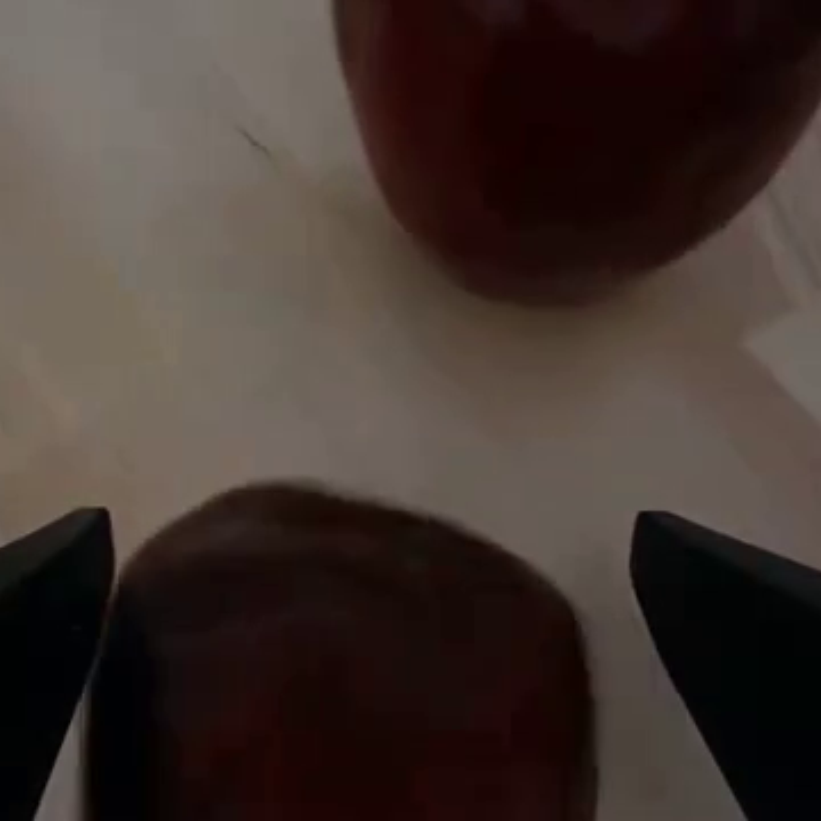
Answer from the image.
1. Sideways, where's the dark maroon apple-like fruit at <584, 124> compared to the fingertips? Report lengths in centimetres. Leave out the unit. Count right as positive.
2.0
